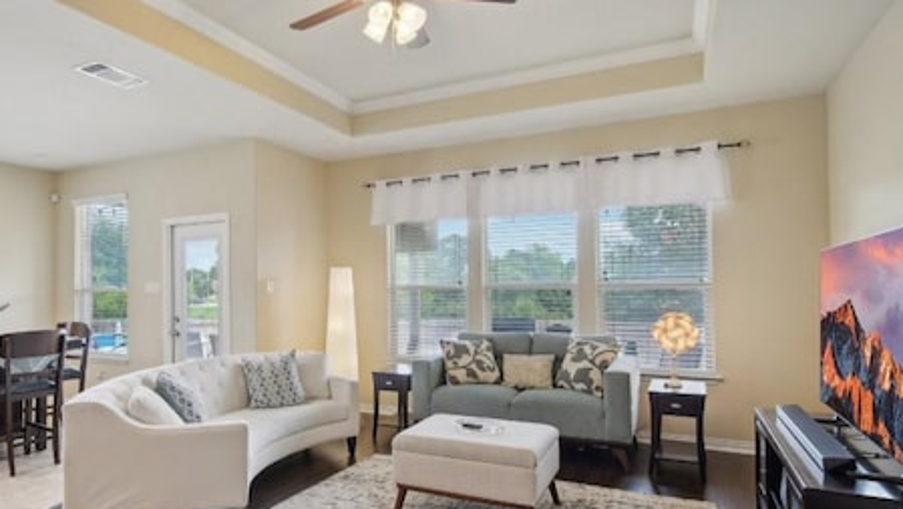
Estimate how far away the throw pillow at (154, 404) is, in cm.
301.0
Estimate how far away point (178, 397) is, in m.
3.361
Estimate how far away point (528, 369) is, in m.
4.762
